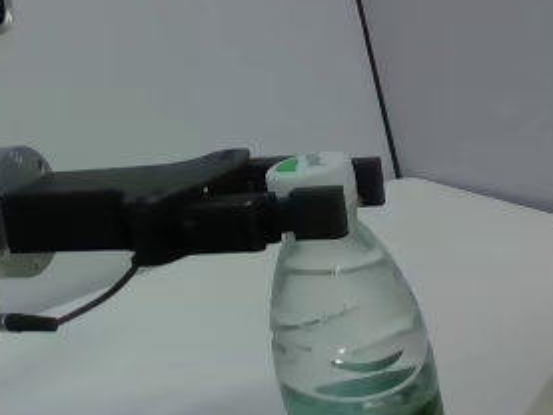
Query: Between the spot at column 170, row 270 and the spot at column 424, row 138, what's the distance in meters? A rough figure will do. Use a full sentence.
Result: The spot at column 424, row 138 lies at a distance from the spot at column 170, row 270 of about 0.23 m.
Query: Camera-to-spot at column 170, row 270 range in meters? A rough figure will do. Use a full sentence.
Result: In camera coordinates, the spot at column 170, row 270 has a depth of 0.94 m.
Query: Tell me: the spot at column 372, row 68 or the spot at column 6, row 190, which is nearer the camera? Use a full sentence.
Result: Measured from the camera, the closer of the spot at column 372, row 68 and the spot at column 6, row 190 is the spot at column 6, row 190.
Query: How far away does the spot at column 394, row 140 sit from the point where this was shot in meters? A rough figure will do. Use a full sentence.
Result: Relative to the camera, the spot at column 394, row 140 sits at a depth of 1.02 m.
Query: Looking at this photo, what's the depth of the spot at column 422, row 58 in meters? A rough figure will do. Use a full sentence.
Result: In this image, the depth of the spot at column 422, row 58 is roughly 0.94 m.
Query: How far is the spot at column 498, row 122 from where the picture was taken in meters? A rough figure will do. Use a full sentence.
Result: From the lens, the spot at column 498, row 122 is about 0.88 m away.
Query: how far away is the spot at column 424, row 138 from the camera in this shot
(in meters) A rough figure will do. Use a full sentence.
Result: The spot at column 424, row 138 has a depth from the camera of 0.98 m.
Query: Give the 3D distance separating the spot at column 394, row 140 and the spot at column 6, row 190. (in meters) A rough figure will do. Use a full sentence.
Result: The spot at column 394, row 140 and the spot at column 6, row 190 sit about 0.58 m from each other.
